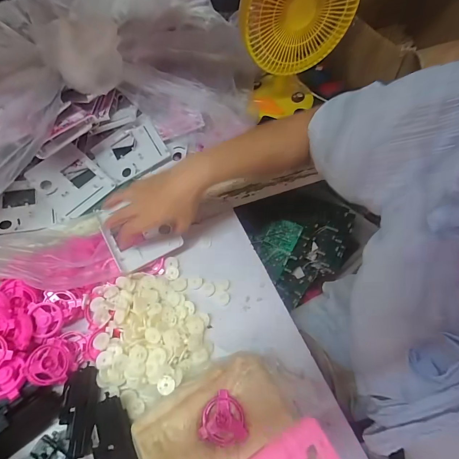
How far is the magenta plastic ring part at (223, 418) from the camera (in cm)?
35.3
